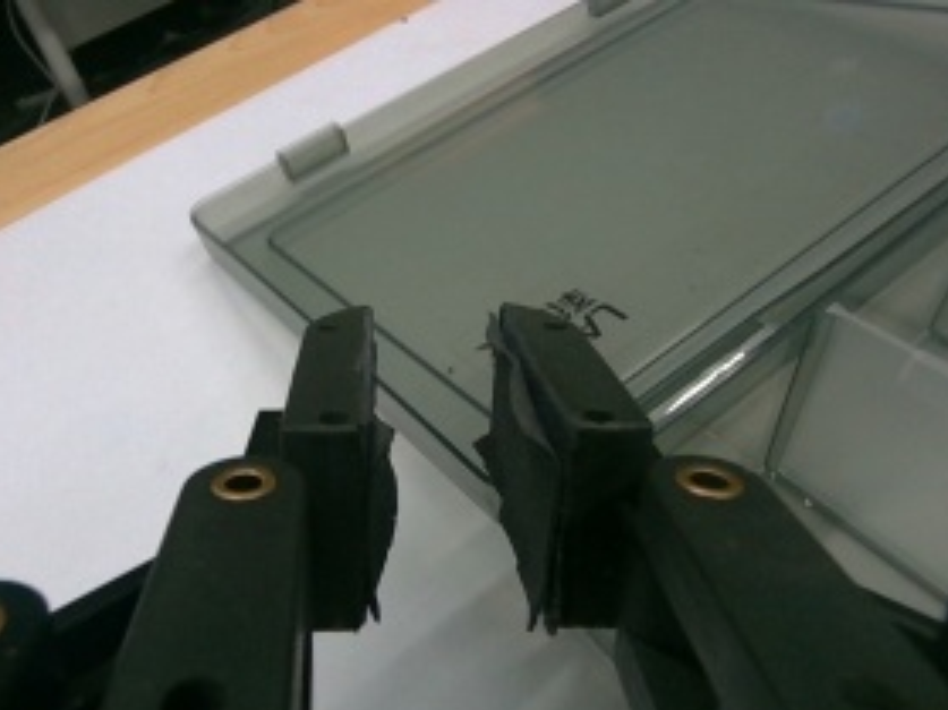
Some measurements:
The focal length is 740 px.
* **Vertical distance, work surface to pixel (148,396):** 0.000 meters
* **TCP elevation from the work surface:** 0.030 meters
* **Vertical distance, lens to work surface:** 0.122 meters
